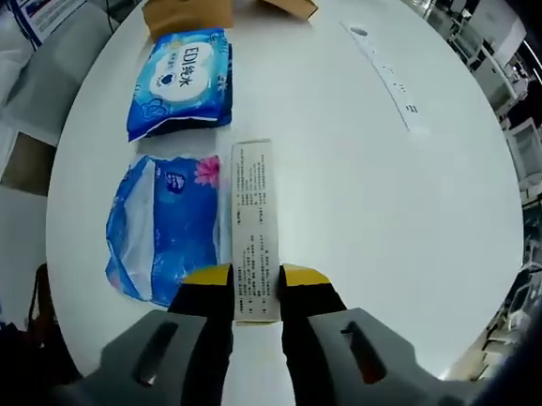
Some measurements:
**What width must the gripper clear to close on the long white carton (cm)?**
2.6

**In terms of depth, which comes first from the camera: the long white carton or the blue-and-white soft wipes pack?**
long white carton

